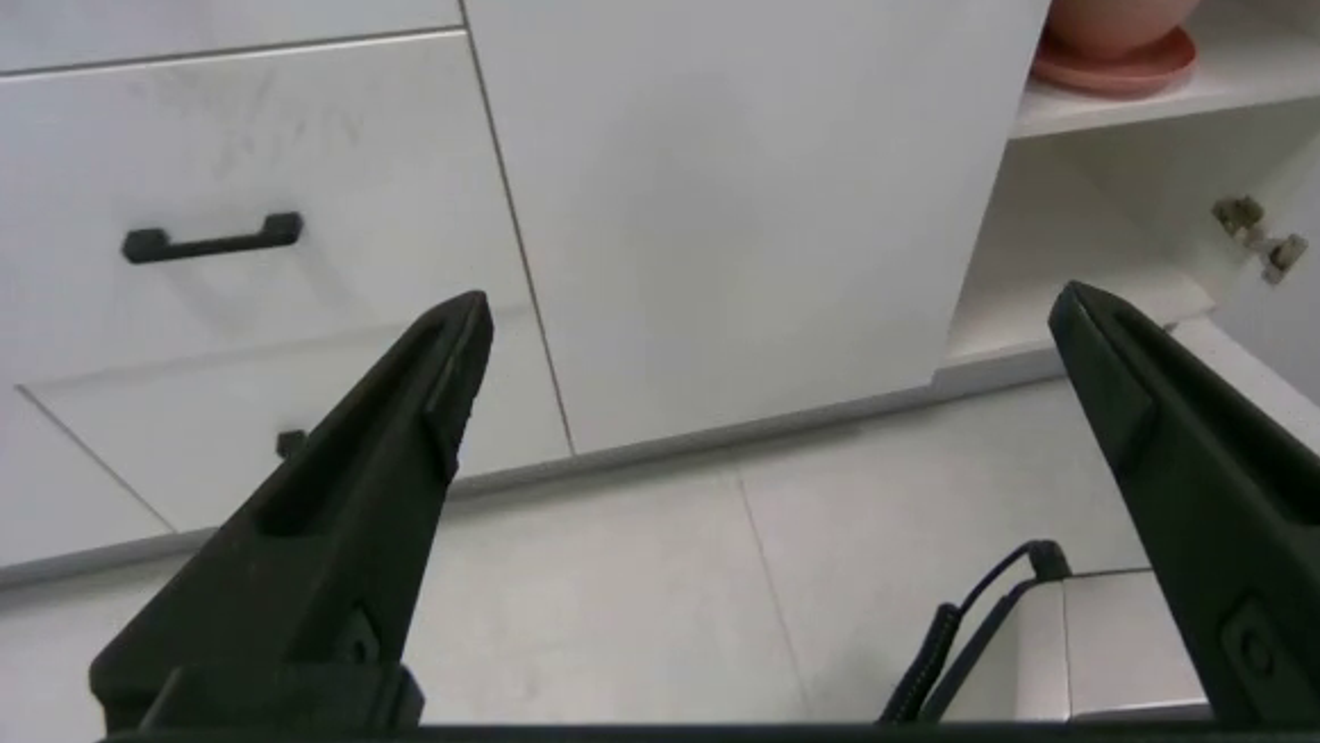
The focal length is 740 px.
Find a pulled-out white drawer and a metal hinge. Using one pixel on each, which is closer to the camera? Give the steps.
Pulled-out white drawer: pixel (330, 132), depth ≈ 43.3 cm
Metal hinge: pixel (1239, 212), depth ≈ 79.0 cm
Depths: 43.3 < 79.0
Closer to the camera: pulled-out white drawer
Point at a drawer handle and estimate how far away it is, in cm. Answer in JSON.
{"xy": [148, 246], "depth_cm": 44.2}
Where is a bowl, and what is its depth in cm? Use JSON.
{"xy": [1107, 14], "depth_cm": 60.7}
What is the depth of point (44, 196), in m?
0.423
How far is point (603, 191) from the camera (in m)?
0.505
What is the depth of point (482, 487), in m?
0.779
